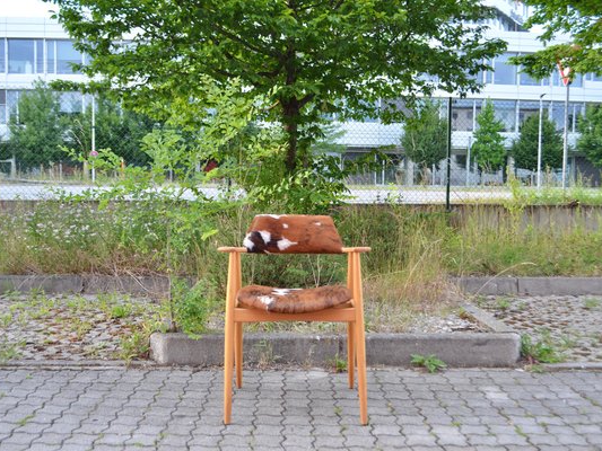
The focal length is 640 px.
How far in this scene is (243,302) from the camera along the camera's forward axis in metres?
3.43

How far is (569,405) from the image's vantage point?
12.3 ft

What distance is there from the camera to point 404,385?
4100 mm

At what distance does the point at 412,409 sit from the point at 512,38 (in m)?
46.3

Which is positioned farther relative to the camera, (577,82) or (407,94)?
(577,82)

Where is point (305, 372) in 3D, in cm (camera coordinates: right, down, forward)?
(3, 100, 434)

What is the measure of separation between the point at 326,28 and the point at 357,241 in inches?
95.7

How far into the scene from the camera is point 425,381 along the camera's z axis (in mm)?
4180

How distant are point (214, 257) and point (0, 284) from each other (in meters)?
2.60

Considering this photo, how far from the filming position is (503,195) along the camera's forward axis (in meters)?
9.17

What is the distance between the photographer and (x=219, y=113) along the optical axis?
180 inches

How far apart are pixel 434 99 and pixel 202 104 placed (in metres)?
3.78

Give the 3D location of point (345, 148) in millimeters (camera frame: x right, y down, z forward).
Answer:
(635, -1117, 9241)

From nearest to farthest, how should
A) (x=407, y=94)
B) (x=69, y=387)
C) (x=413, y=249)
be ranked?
(x=69, y=387), (x=413, y=249), (x=407, y=94)

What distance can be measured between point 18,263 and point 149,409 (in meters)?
4.21

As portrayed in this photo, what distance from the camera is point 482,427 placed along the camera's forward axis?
339 cm

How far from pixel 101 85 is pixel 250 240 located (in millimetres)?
5325

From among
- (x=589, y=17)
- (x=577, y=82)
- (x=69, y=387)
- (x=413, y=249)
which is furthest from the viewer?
(x=577, y=82)

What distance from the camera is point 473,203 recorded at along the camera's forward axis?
9110 mm

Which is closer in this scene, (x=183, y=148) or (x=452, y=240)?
(x=183, y=148)

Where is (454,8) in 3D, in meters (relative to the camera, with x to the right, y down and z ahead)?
(1.73, -2.45, 7.23)

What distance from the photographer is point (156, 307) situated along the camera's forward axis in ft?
19.1

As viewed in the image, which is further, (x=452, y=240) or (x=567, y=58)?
(x=567, y=58)
